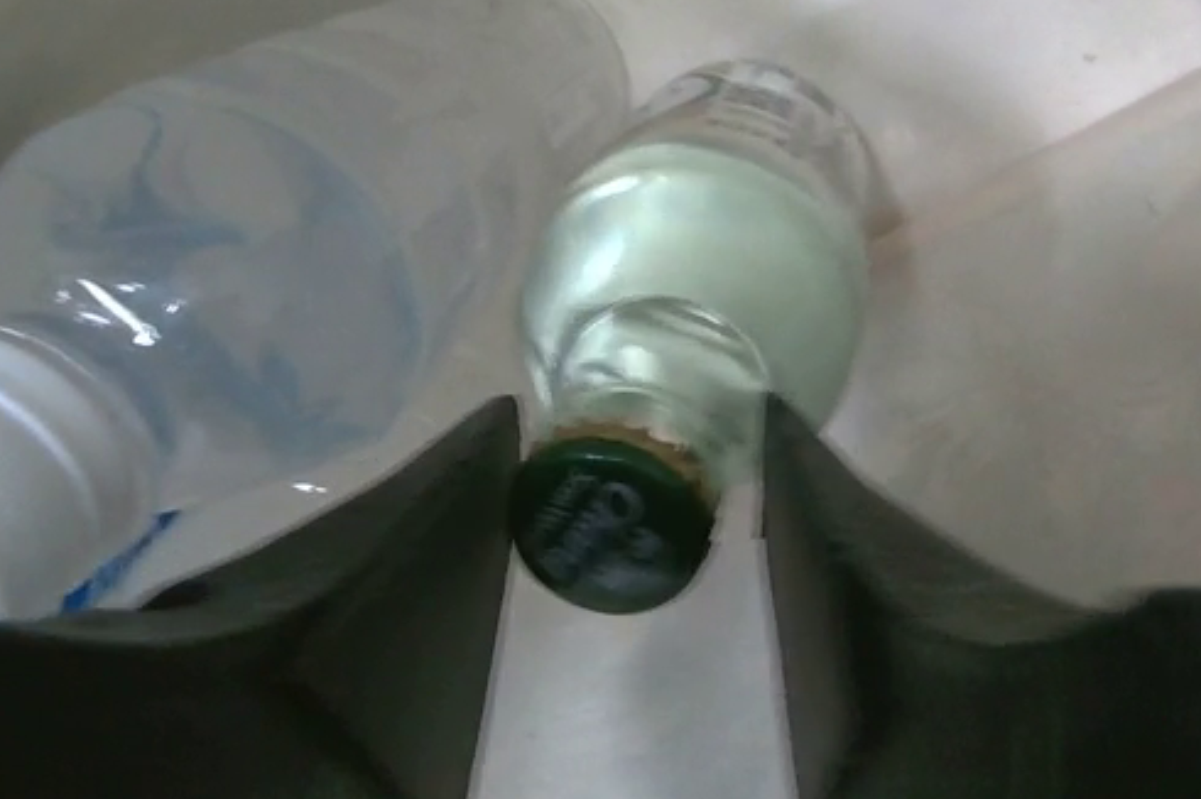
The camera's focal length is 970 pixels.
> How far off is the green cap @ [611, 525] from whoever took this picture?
About 12.0cm
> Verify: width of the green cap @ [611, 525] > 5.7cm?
No
